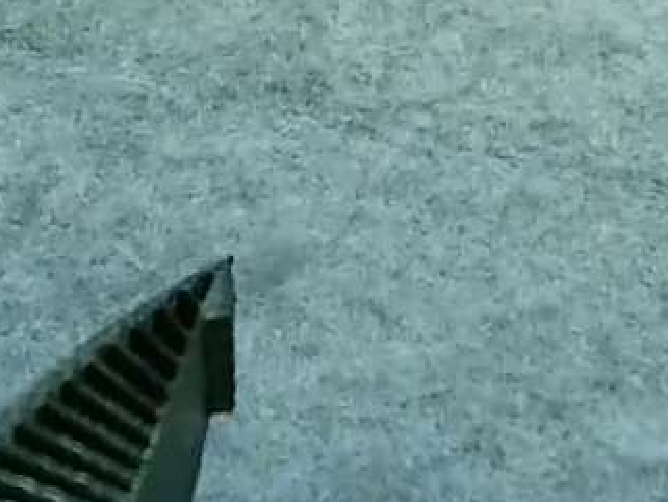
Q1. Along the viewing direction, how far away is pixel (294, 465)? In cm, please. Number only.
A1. 19.6

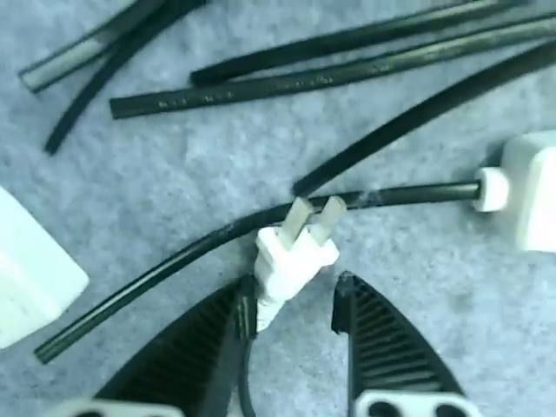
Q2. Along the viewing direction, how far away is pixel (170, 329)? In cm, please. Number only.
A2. 9.8

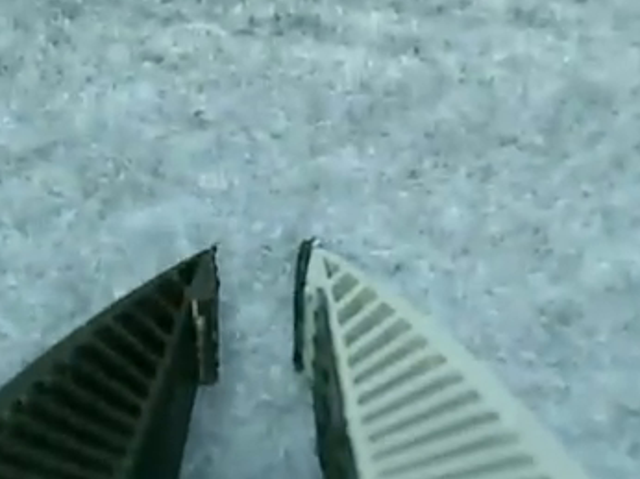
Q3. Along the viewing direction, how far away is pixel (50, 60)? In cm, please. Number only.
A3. 11.9

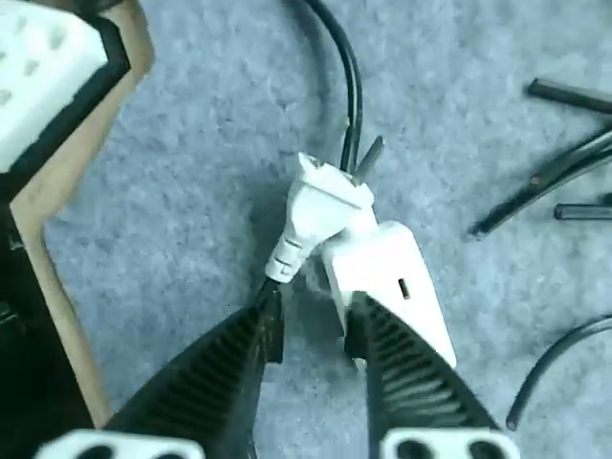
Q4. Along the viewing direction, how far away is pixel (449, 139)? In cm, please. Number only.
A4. 13.9

